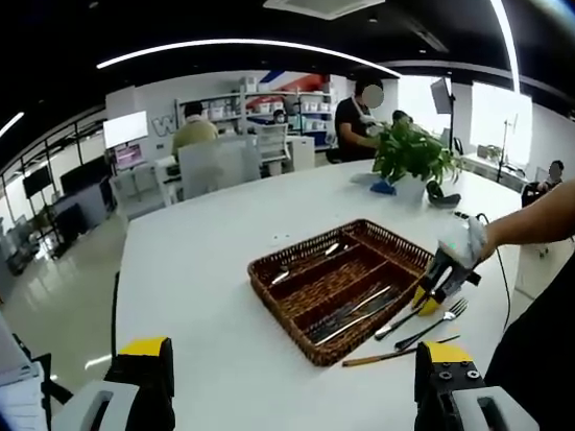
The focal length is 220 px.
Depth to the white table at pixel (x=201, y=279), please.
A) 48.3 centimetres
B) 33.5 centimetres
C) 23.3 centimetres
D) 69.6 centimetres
A) 48.3 centimetres
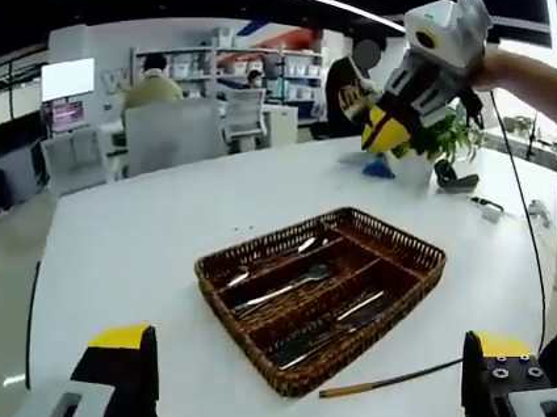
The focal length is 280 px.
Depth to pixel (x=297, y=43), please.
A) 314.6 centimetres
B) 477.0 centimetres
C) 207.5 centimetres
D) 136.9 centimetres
B) 477.0 centimetres
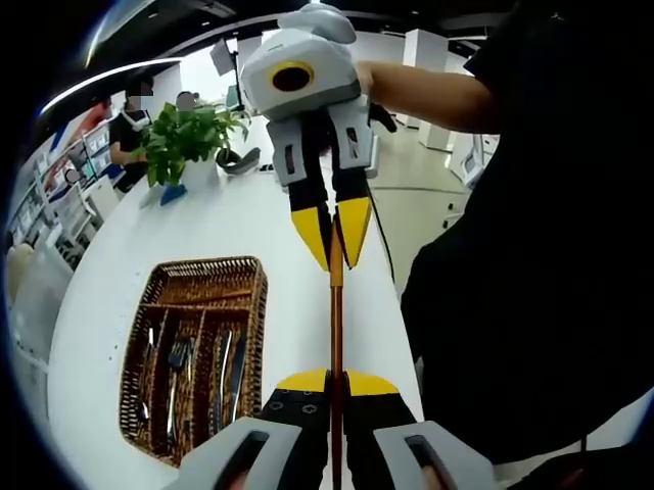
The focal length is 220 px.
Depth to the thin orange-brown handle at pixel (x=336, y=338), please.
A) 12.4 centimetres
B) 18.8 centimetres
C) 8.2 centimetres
A) 12.4 centimetres
